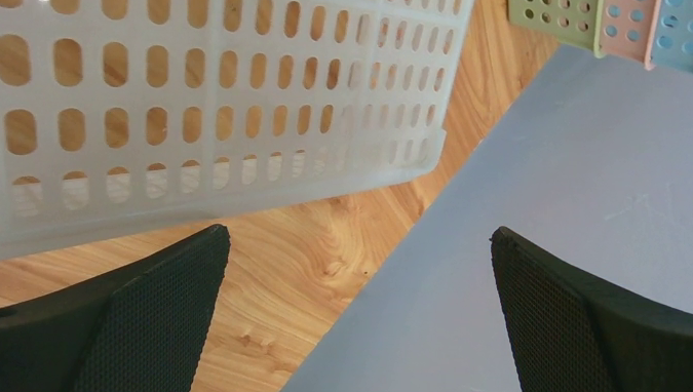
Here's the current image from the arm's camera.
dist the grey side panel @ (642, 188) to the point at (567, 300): 38.8cm.
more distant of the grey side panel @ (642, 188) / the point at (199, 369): The grey side panel @ (642, 188).
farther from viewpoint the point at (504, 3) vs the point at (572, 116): The point at (572, 116).
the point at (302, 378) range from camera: 45.5cm.
